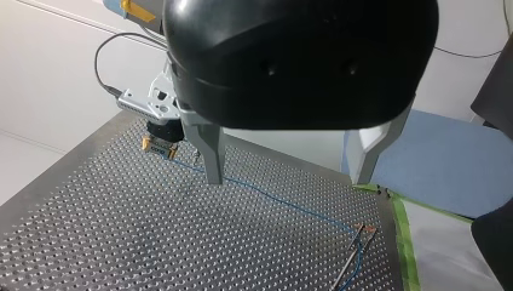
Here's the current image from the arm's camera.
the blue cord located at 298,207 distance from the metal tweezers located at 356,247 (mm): 167
